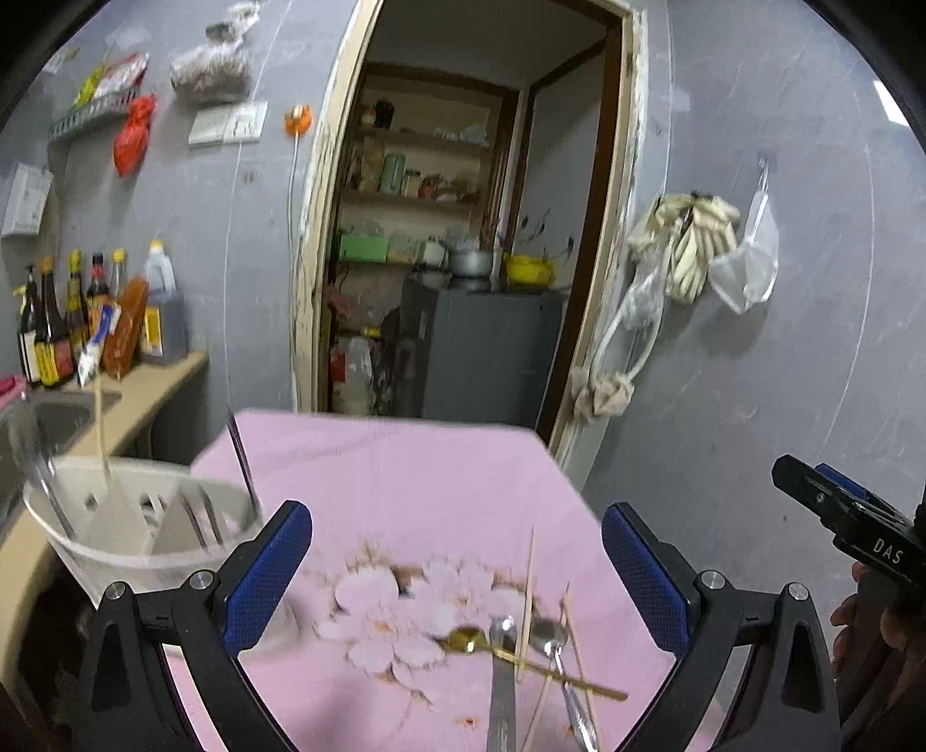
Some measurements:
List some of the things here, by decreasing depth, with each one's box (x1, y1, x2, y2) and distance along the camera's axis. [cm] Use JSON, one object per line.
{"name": "silver cooking pot", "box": [447, 250, 493, 278], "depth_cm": 138.7}
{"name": "yellow pot", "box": [506, 255, 555, 286], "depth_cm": 129.0}
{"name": "gray refrigerator", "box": [394, 272, 565, 429], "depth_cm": 121.1}
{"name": "clear plastic jug", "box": [140, 240, 188, 365], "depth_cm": 51.7}
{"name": "gold spoon", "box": [442, 625, 629, 702], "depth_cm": 22.9}

